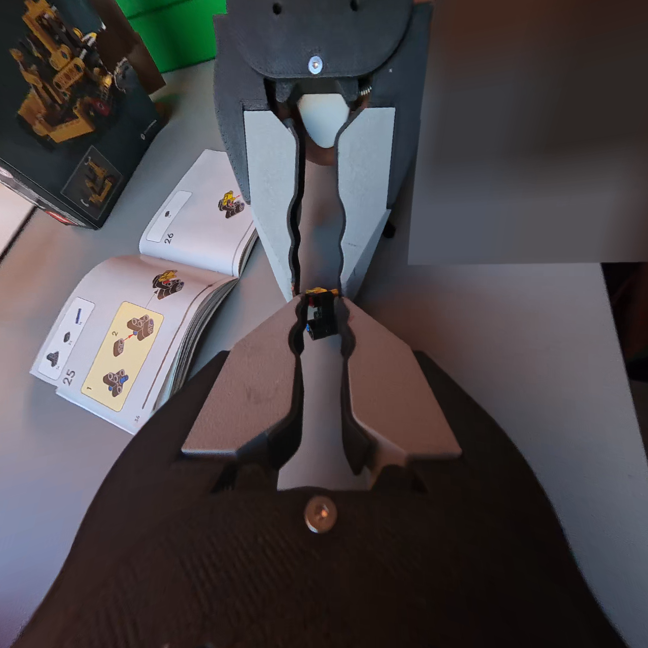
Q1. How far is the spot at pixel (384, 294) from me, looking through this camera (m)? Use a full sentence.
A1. In camera coordinates, the spot at pixel (384, 294) has a depth of 0.171 m.

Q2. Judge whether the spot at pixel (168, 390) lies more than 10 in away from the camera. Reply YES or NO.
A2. NO

